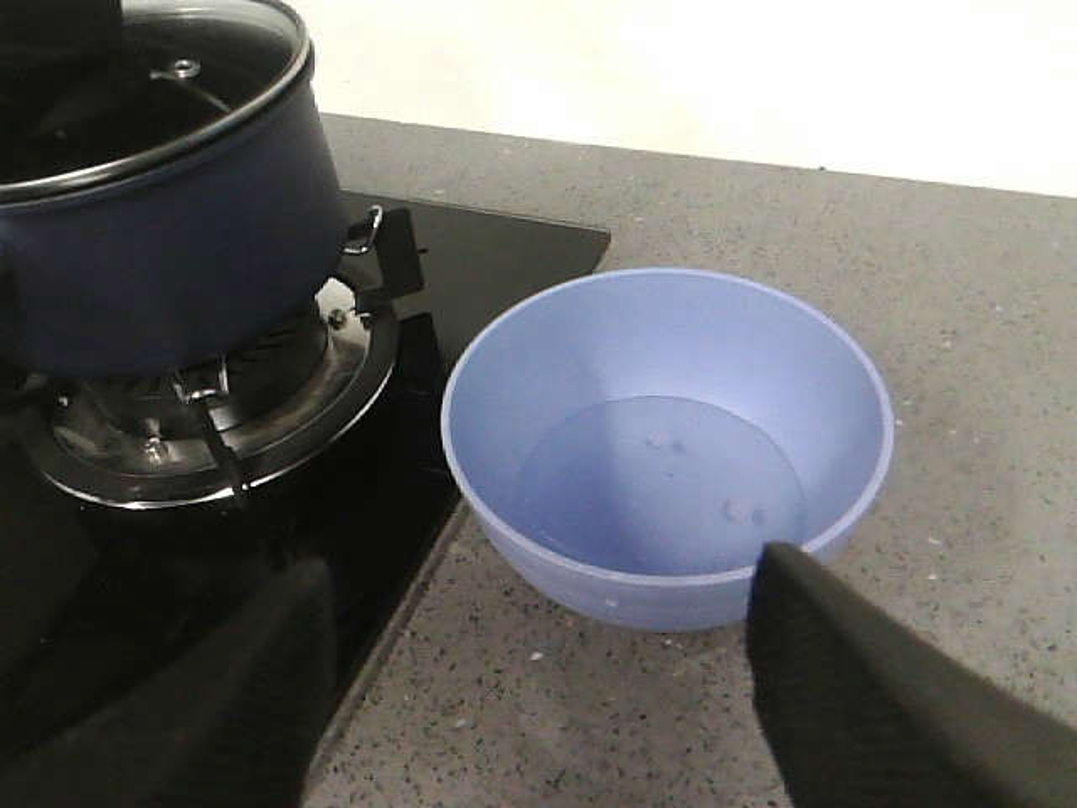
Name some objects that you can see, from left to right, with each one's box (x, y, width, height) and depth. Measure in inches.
black gas stove: [0, 194, 609, 574]; 12.6 in
dark blue cooking pot: [0, 0, 347, 379]; 10.9 in
blue plastic bowl: [441, 269, 453, 362]; 13.3 in

